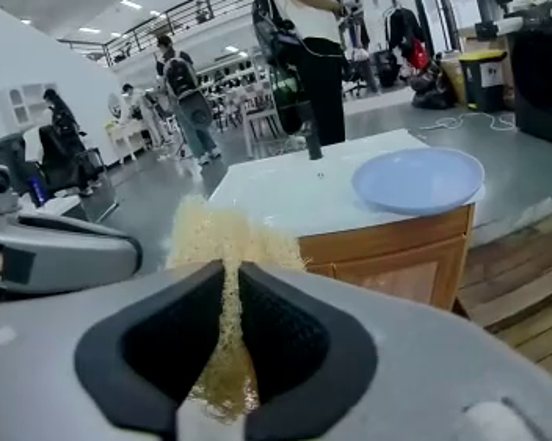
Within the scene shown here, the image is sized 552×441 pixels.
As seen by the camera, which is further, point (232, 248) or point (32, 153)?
point (32, 153)

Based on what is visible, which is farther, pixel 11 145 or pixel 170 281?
pixel 11 145

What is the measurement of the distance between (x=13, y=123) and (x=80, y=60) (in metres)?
2.176

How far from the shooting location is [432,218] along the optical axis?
0.416 m

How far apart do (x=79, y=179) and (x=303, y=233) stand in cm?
209.8

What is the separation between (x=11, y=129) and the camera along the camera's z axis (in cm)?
179.3

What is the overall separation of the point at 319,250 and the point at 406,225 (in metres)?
0.166

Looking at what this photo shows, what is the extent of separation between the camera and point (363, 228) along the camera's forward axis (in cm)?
43.5

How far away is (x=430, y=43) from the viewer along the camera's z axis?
3009mm

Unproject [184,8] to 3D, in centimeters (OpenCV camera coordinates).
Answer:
(-218.7, -524.1, 407.7)

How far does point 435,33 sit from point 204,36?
5033 millimetres

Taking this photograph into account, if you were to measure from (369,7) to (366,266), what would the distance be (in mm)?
5829

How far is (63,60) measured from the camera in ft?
8.190

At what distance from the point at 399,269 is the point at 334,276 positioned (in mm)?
130

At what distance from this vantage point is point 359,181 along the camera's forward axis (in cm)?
47.8

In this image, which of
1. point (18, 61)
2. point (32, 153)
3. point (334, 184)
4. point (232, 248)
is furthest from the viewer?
point (18, 61)

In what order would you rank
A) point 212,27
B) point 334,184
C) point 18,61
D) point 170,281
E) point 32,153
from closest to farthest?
point 170,281, point 334,184, point 32,153, point 18,61, point 212,27

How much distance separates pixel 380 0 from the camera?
11.097 ft

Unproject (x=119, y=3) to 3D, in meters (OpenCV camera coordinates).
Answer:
(-3.729, -5.097, 3.348)

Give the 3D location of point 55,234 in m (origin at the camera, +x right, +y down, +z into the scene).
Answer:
(-0.112, 0.015, 0.095)

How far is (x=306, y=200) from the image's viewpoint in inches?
21.47

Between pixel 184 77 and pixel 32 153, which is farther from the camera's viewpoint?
pixel 184 77

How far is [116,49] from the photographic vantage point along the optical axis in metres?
4.366
